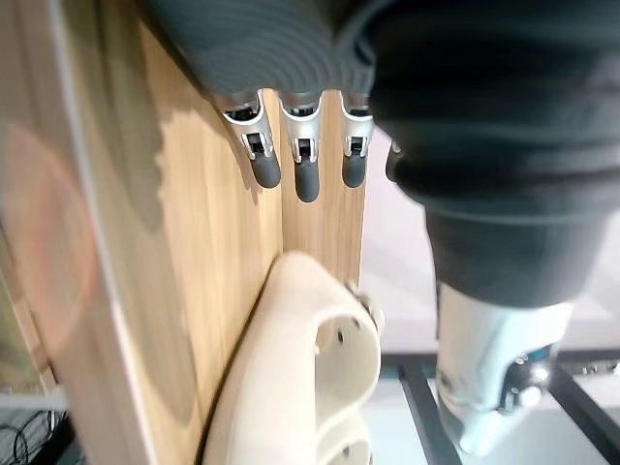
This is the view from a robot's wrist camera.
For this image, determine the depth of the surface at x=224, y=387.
roughly 8.6 cm
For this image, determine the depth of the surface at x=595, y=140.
roughly 4.0 cm
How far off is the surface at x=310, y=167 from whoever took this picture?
roughly 14.8 cm
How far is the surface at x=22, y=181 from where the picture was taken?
roughly 3.7 cm
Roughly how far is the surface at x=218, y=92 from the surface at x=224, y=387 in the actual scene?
roughly 7.8 cm
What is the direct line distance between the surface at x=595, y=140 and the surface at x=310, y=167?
roughly 11.9 cm
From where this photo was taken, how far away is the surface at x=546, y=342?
roughly 5.6 cm
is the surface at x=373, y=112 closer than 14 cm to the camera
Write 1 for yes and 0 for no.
1
